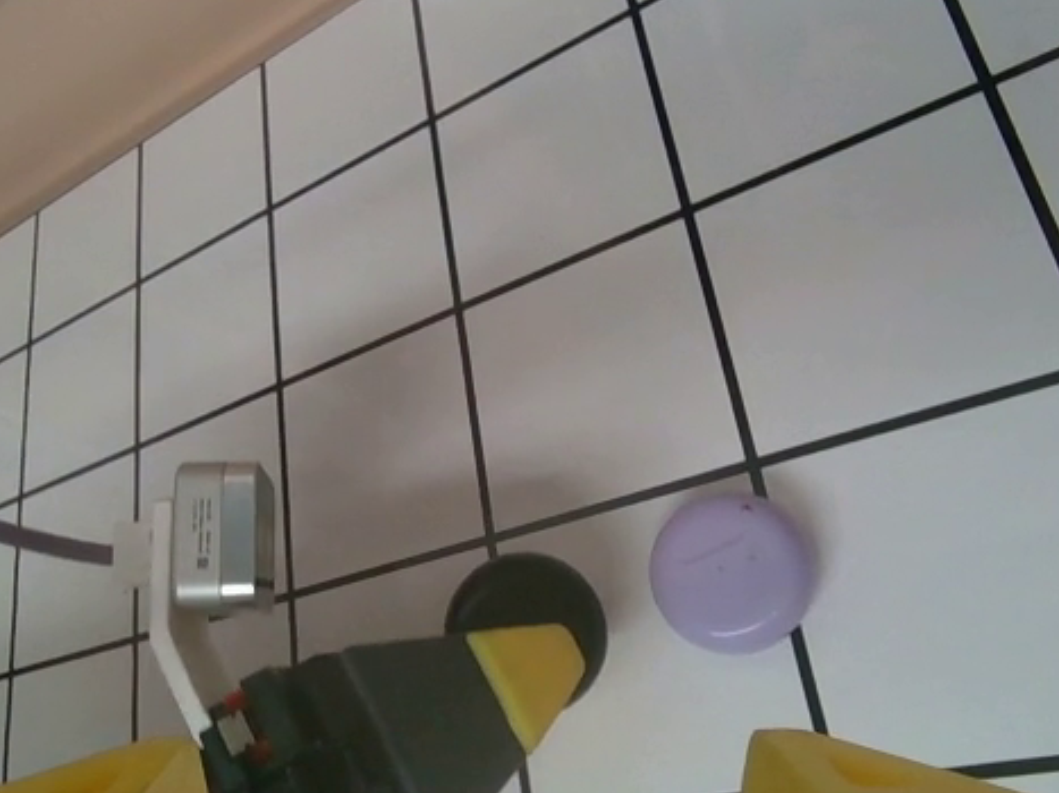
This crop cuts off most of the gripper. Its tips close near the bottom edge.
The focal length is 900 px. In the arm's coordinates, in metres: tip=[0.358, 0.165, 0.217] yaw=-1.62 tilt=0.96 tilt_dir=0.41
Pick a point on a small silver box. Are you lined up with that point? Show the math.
Small silver box: at (218, 540)
Spot straight below the gripper: (857, 779)
Error right in the picture ~ -0.130 m
Error up in the picture ~ 0.065 m
Picture right, in the arm's axes = (cos(yaw), sin(yaw)) = (cos(-1.62), sin(-1.62)) = (-0.049, -0.999)
Picture up, in the arm's axes = (-sin(yaw), cos(yaw)) = (0.999, -0.049)
Move = error right * picture right + error up * picture up = -0.130 * (-0.049, -0.999) + 0.065 * (0.999, -0.049) = (0.071, 0.127) m
Goal = tip + move = (0.358, 0.165) + (0.071, 0.127) = (0.429, 0.292) m
Distance to move = sqrt(0.071**2 + 0.127**2) = 0.145 m
Lined up (within 0.02 m)? 0.145 >= 0.02, so no
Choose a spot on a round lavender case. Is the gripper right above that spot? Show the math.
Round lavender case: at (733, 574)
Spot straight below the gripper: (857, 779)
Error right in the picture ~ -0.021 m
Error up in the picture ~ 0.058 m
Picture right, in the arm's axes = (cos(yaw), sin(yaw)) = (cos(-1.62), sin(-1.62)) = (-0.049, -0.999)
Picture up, in the arm's axes = (-sin(yaw), cos(yaw)) = (0.999, -0.049)
Move = error right * picture right + error up * picture up = -0.021 * (-0.049, -0.999) + 0.058 * (0.999, -0.049) = (0.059, 0.018) m
Goal = tip + move = (0.358, 0.165) + (0.059, 0.018) = (0.417, 0.183) m
Distance to move = sqrt(0.059**2 + 0.018**2) = 0.062 m
Lined up (within 0.02 m)? 0.062 >= 0.02, so no
